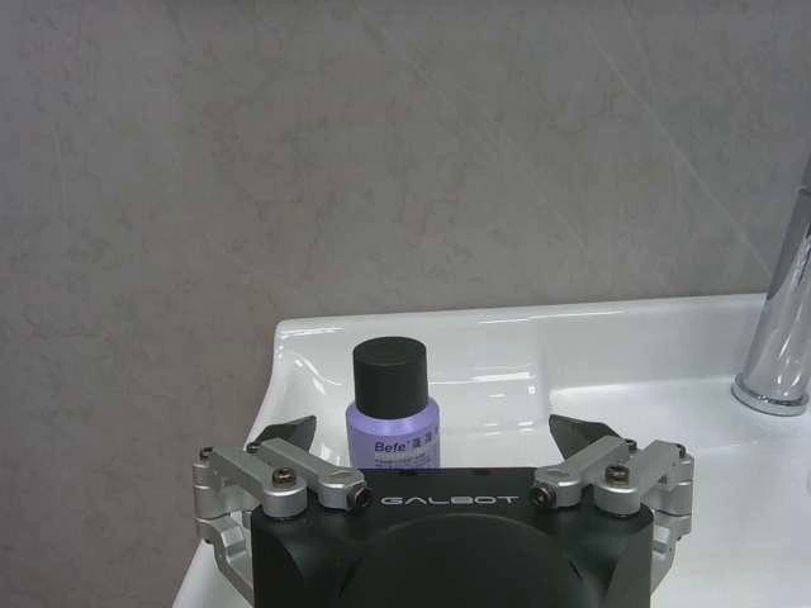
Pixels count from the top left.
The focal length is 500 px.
Question: How wide does the hand have to open to take the black cap? Reply in plain English.
Answer: It measures about 3.2 centimetres.

Question: Estimate how far from the lens the purple bottle is. Reply in plain English.
Answer: Approximately 22.0 centimetres.

